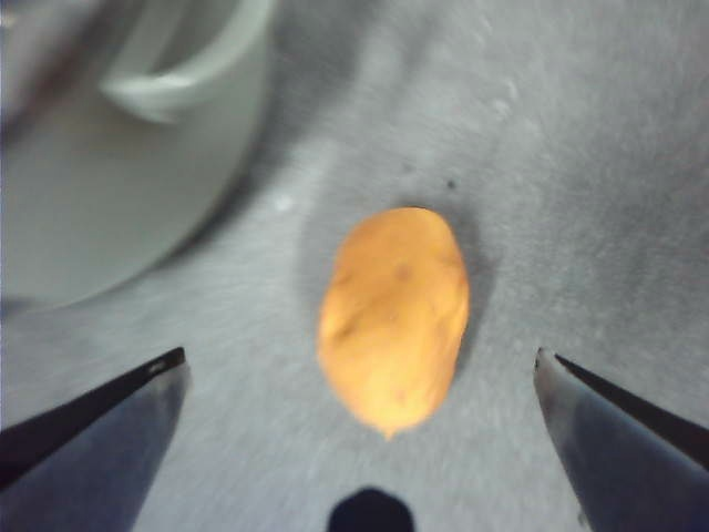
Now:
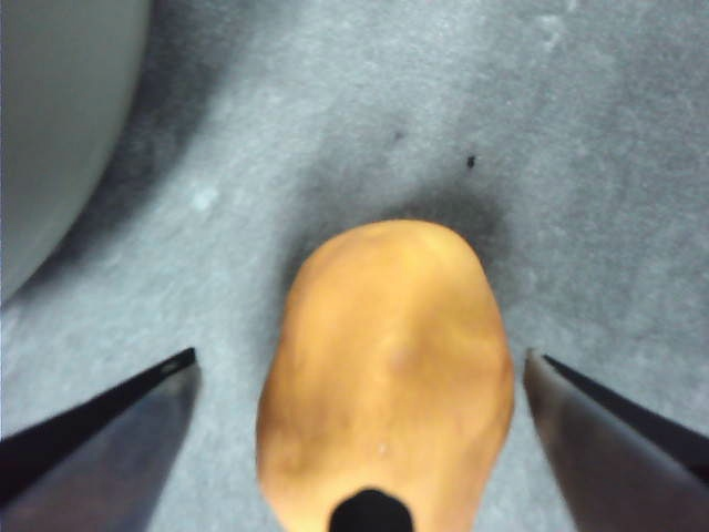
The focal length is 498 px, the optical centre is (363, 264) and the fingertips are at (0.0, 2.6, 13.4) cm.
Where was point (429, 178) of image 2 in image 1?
[424, 194]
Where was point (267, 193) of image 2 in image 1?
[323, 201]
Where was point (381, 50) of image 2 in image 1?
[396, 119]
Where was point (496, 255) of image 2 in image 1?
[466, 241]
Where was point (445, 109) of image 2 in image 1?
[435, 153]
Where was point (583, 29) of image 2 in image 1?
[520, 109]
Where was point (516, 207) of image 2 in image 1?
[479, 212]
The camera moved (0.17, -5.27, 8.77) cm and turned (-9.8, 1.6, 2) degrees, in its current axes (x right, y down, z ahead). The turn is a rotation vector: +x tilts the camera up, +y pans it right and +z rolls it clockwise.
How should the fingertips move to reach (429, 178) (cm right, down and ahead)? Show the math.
In image 1: (424, 194)
Lens distortion: small
Corrected for the turn = (424, 194) rotated by (9.8, -1.6, -2) degrees = (408, 103)
Disparity in y = 103 - 178 = -75 px
Pixels from centre = 103 - 264 = -161 px
Depth = (focal length * move down - pixels from centre * move ahead) / disparity = (498 * (-5.27) - (-161) * 8.77) / (-75) = (-2624.46 - (-1411.97)) / (-75) = -1212.49 / (-75) = 16.2 cm
Right of the camera = (x - centre x) * depth / focal length = (429 - 363) * 16.2 / 498 = 2.1 cm
Down from the camera = (y - centre y) * depth / focal length = (178 - 264) * 16.2 / 498 = -2.8 cm
From the fingertips = (right, down, depth) - fingertips = (2.1, -2.8, 16.2) - (0.0, 2.6, 13.4) = (2.1, -5.4, 2.8) cm
Would the fingertips close on that exact spot? no
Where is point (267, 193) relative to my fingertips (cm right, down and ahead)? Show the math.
In image 1: (323, 201)
Lens distortion: small
Corrected for the turn = (323, 201) rotated by (9.8, -1.6, -2) degrees = (303, 113)
Disparity in y = 113 - 193 = -80 px
Pixels from centre = 113 - 264 = -151 px
Depth = (focal length * move down - pixels from centre * move ahead) / disparity = (498 * (-5.27) - (-151) * 8.77) / (-80) = (-2624.46 - (-1324.27)) / (-80) = -1300.19 / (-80) = 16.3 cm
Right of the camera = (x - centre x) * depth / focal length = (267 - 363) * 16.3 / 498 = -3.1 cm
Down from the camera = (y - centre y) * depth / focal length = (193 - 264) * 16.3 / 498 = -2.3 cm
From the fingertips = (right, down, depth) - fingertips = (-3.1, -2.3, 16.3) - (0.0, 2.6, 13.4) = (-3.1, -4.9, 2.9) cm
Would the fingertips close on that exact spot? no
